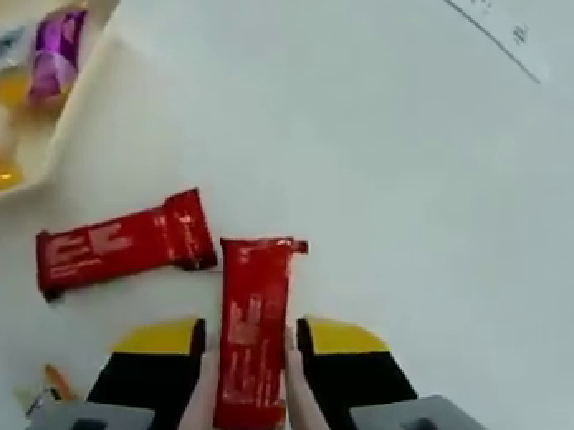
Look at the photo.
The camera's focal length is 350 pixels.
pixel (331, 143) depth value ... 18.6 centimeters
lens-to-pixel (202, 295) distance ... 16.2 centimeters
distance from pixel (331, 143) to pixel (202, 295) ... 10.3 centimeters
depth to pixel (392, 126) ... 19.2 centimeters
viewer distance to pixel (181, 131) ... 17.8 centimeters
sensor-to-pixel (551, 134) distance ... 20.7 centimeters
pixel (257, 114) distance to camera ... 18.5 centimeters
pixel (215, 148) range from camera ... 17.8 centimeters
